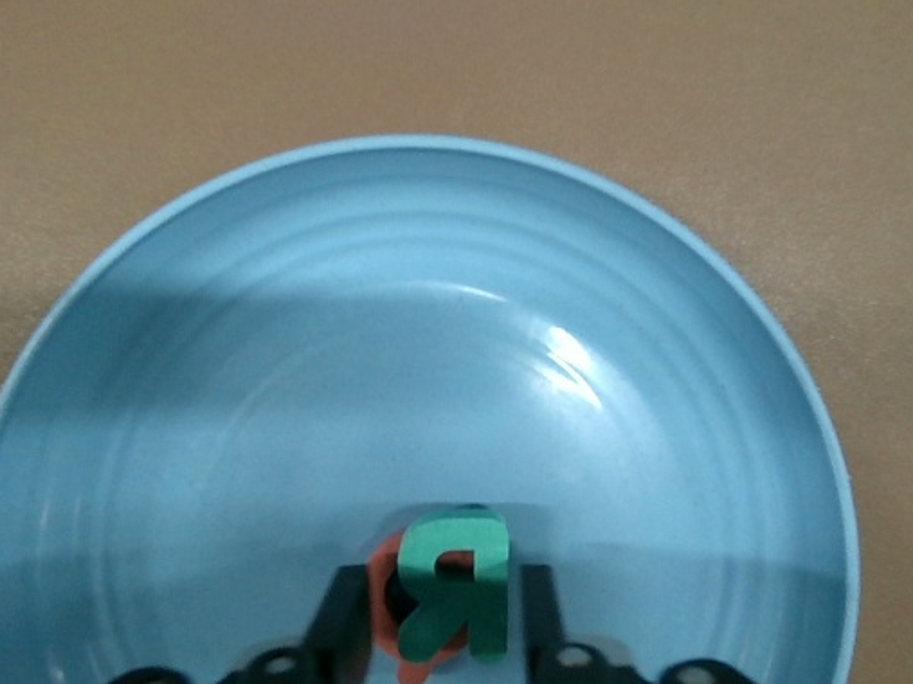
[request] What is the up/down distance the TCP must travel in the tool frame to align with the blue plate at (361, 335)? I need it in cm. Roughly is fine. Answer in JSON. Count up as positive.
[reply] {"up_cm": 6}
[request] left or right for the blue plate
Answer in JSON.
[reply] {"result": "left"}
